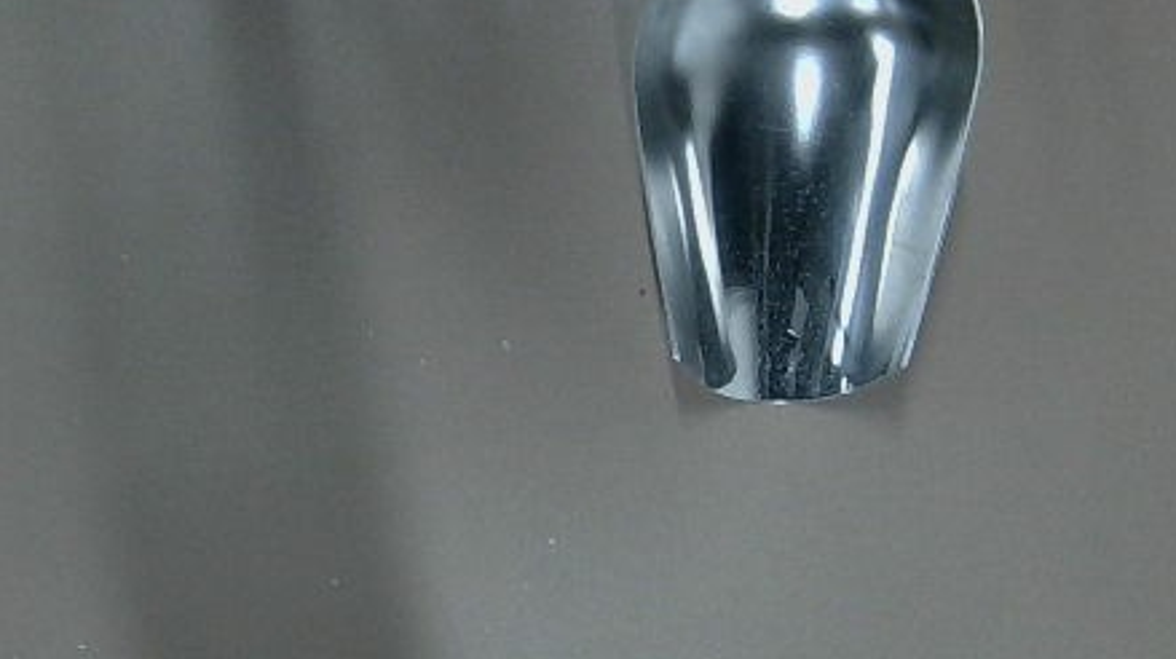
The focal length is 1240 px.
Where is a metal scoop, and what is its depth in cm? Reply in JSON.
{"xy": [807, 137], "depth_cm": 35.4}
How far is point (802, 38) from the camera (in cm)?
34.9
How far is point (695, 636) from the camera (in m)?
0.39
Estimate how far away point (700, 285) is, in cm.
36.7
